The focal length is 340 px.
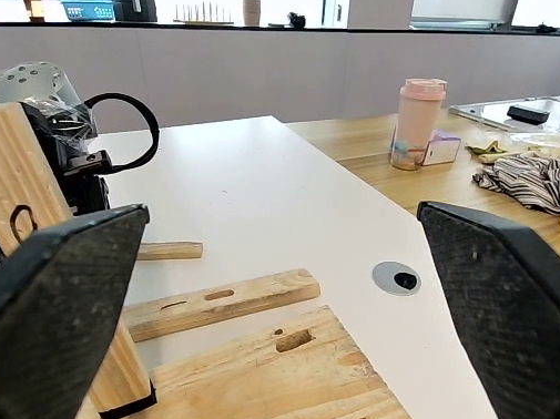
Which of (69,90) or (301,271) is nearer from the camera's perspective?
(69,90)

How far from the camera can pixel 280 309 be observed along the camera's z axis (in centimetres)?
38.1

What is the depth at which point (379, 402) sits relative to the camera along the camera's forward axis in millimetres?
263

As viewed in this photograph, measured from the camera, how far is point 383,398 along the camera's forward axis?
26.6 cm

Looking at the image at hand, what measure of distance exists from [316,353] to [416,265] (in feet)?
0.73

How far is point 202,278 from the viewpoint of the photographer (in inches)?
16.80

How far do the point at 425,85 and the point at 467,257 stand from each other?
70.2cm

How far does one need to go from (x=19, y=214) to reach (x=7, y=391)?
0.508ft

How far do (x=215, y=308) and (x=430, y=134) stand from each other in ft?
2.00

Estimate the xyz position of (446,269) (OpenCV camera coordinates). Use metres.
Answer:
(0.043, 0.016, 0.087)

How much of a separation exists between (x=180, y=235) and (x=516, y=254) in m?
0.48

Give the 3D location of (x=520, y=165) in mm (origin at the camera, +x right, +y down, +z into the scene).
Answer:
(492, -90, 691)

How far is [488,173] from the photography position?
0.70 metres

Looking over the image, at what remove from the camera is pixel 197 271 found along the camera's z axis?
43.9cm

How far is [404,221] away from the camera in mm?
549

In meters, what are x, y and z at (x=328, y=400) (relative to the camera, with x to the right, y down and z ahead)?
(0.037, 0.147, 0.263)

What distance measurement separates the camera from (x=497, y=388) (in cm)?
6.9

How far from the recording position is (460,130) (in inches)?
40.77

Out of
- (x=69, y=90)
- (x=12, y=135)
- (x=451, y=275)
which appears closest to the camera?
(x=451, y=275)

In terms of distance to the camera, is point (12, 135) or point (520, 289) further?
point (12, 135)

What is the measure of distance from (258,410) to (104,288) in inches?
8.76

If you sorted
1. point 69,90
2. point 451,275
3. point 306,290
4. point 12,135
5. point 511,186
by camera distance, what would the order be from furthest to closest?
point 511,186
point 306,290
point 69,90
point 12,135
point 451,275

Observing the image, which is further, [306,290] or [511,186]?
[511,186]
